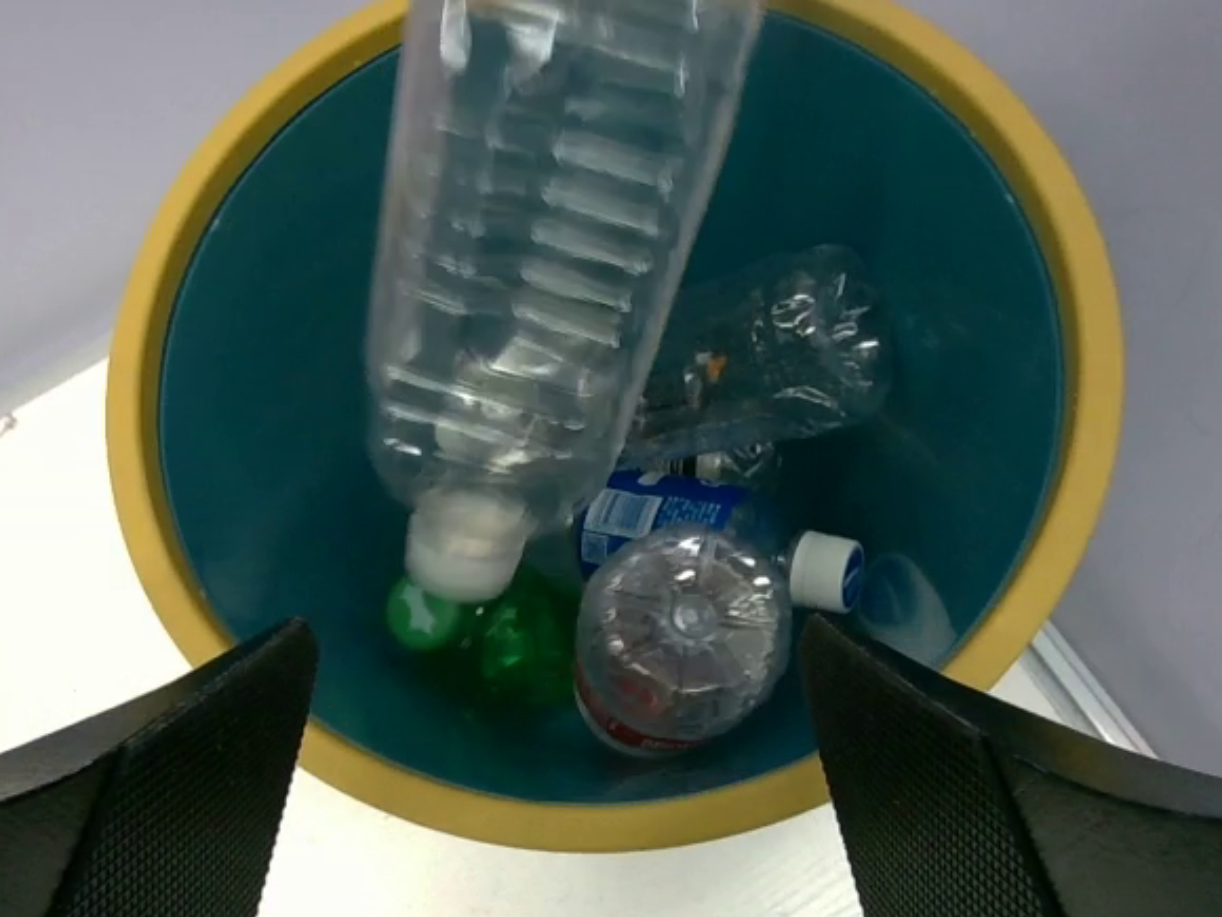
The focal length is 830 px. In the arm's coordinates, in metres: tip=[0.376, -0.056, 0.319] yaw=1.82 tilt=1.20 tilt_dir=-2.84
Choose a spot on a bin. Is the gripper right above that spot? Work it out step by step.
Bin: pixel (138, 443)
Where the gripper would land: (599, 678)
Offset right in the image ≈ -0.109 m
Offset up in the image ≈ 0.053 m
Image right, in the arm's axes = (cos(yaw), sin(yaw)) = (cos(1.82), sin(1.82)) = (-0.247, 0.969)
Image up, in the arm's axes = (-sin(yaw), cos(yaw)) = (-0.969, -0.247)
Move = offset right * image right + offset up * image up = -0.109 * (-0.247, 0.969) + 0.053 * (-0.969, -0.247) = (-0.024, -0.119) m
Target = tip + move = (0.376, -0.056) + (-0.024, -0.119) = (0.352, -0.175) m
Length of the move = sqrt((-0.024)^2 + (-0.119)^2) = 0.121 m
Lined up (within 0.02 m)? 0.121 >= 0.02, so no
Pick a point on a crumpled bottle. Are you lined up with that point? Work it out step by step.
Crumpled bottle: pixel (784, 348)
Where the gripper would land: (599, 678)
Offset right in the image ≈ 0.063 m
Offset up in the image ≈ 0.121 m
Image right, in the arm's axes = (cos(yaw), sin(yaw)) = (cos(1.82), sin(1.82)) = (-0.247, 0.969)
Image up, in the arm's axes = (-sin(yaw), cos(yaw)) = (-0.969, -0.247)
Move = offset right * image right + offset up * image up = 0.063 * (-0.247, 0.969) + 0.121 * (-0.969, -0.247) = (-0.133, 0.031) m
Target = tip + move = (0.376, -0.056) + (-0.133, 0.031) = (0.243, -0.025) m
Length of the move = sqrt((-0.133)^2 + 0.031^2) = 0.137 m
Lined up (within 0.02 m)? 0.137 >= 0.02, so no
